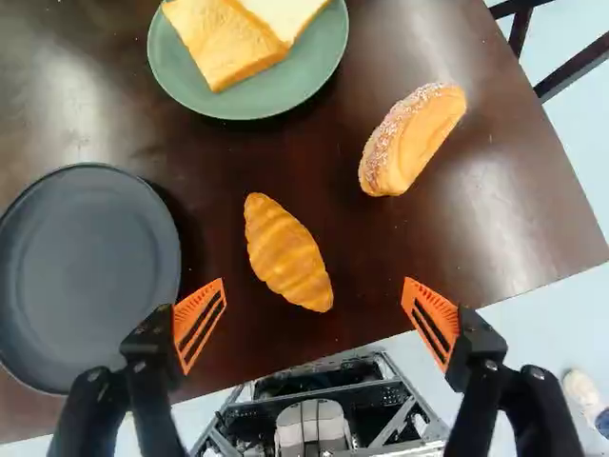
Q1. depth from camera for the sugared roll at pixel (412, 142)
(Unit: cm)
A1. 21.3 cm

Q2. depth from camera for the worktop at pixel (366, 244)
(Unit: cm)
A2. 25.5 cm

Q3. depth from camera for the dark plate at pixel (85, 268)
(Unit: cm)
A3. 25.6 cm

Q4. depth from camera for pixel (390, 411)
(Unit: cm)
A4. 57.3 cm

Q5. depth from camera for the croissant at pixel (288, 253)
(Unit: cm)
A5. 21.1 cm

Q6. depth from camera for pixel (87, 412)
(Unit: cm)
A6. 8.5 cm

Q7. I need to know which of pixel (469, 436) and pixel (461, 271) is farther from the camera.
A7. pixel (461, 271)

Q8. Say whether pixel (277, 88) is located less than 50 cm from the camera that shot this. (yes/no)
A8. yes

